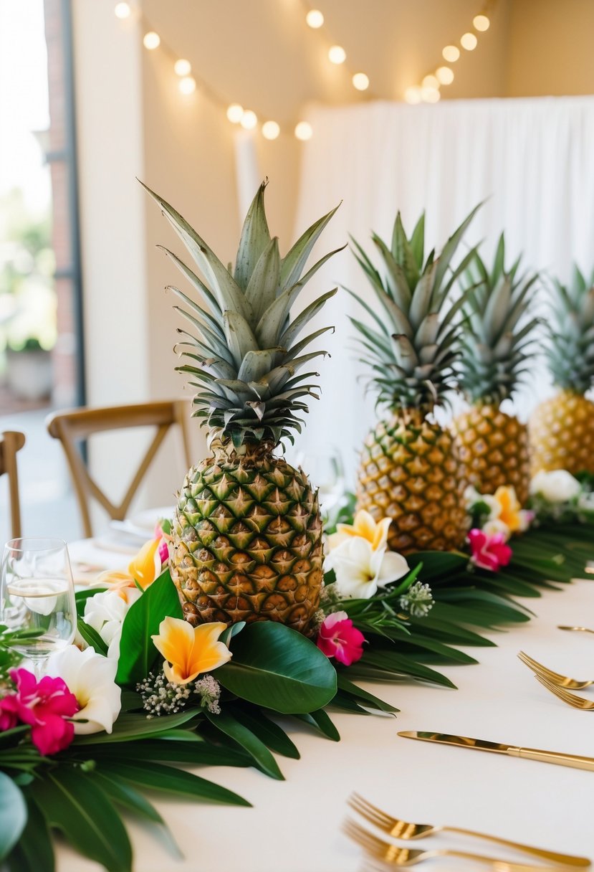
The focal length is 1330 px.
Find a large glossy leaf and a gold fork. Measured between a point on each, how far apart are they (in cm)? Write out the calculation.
Large glossy leaf: pixel (279, 670), depth ≈ 91.8 cm
Gold fork: pixel (430, 830), depth ≈ 78.5 cm
Difference across the image ≈ 11.6 cm
Depth difference = 91.8 − 78.5 = 13.3 cm
Total distance = √(difference across the image² + depth difference²) = √(11.6² + 13.3²) = 17.6 cm
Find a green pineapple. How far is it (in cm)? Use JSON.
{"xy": [247, 427], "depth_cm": 98.6}
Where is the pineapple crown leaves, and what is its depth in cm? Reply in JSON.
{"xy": [248, 330], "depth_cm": 96.8}
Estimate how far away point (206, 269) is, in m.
0.971
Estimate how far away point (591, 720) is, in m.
0.933
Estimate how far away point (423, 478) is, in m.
1.233
